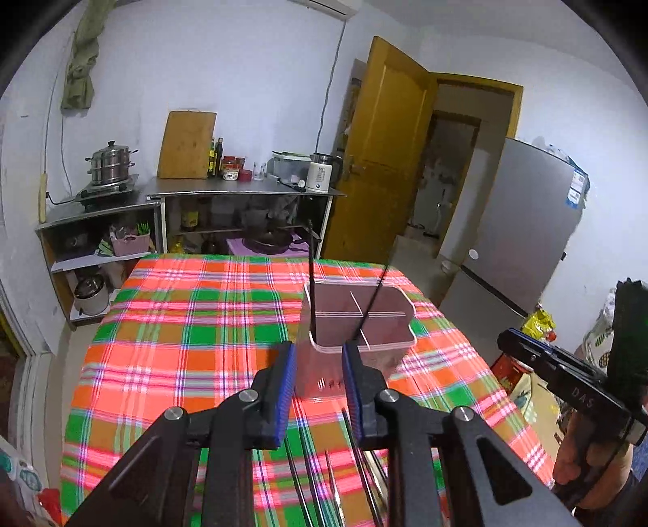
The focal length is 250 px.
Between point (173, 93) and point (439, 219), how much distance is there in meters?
3.932

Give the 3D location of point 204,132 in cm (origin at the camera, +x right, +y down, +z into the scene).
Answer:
(-71.1, -92.0, 119.6)

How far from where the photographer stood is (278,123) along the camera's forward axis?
4.773 ft

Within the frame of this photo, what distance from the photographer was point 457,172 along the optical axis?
10.158 ft

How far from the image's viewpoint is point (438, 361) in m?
0.429

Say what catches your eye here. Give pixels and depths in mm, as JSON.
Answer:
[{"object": "yellow door", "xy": [388, 154], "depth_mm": 1678}, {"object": "steel counter", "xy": [243, 190], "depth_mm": 1201}, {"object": "plaid-covered table", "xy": [182, 344], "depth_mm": 340}, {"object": "pink divided utensil holder", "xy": [398, 352], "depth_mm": 309}, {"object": "grey fridge", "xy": [526, 227], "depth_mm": 860}]

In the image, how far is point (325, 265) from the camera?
68.7 centimetres

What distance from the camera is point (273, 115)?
1.400 metres

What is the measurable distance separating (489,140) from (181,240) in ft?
10.756

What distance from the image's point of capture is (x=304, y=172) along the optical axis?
4.989ft

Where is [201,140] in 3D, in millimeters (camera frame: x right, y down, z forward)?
(-733, -874, 1207)

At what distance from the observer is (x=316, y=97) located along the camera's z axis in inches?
57.43

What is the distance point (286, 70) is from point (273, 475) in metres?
1.971

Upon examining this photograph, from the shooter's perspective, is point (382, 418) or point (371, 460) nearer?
point (382, 418)

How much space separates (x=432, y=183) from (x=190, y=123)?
11.657 feet

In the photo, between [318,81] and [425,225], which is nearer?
[318,81]

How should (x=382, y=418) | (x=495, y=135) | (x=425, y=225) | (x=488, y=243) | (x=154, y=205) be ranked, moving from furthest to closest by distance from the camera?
(x=425, y=225) → (x=495, y=135) → (x=488, y=243) → (x=154, y=205) → (x=382, y=418)

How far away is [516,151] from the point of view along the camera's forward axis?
2.628 ft
